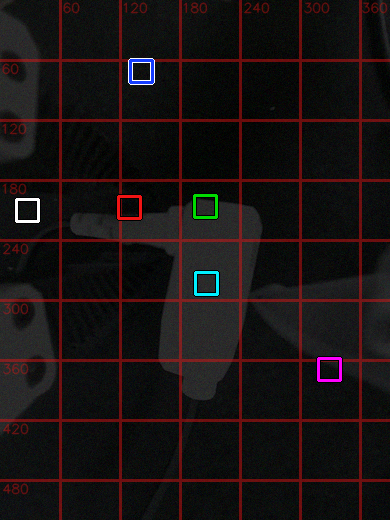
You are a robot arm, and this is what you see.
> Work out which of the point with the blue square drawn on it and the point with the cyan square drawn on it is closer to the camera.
the point with the cyan square drawn on it
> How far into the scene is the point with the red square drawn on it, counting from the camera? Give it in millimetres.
118 millimetres
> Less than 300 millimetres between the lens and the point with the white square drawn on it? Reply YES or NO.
YES
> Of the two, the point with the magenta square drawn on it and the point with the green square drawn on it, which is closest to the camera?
the point with the green square drawn on it
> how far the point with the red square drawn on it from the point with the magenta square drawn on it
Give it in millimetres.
92 millimetres
